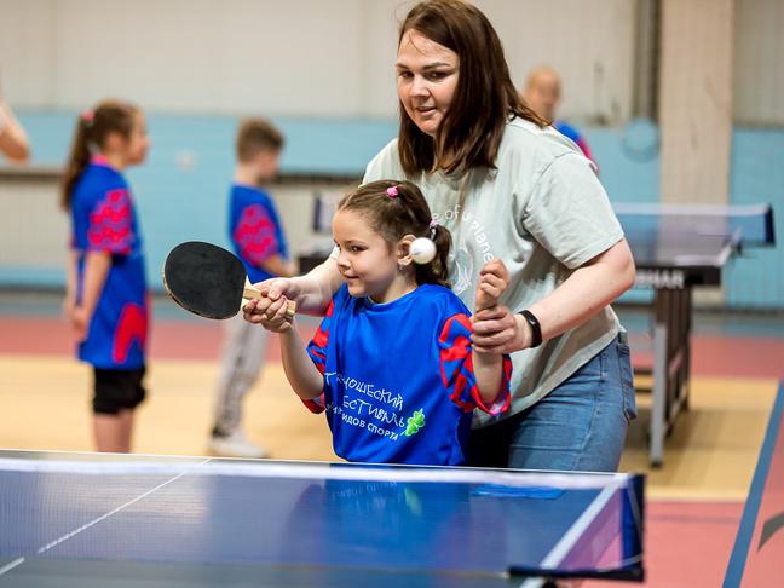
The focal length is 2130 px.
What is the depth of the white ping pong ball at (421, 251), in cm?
390.4
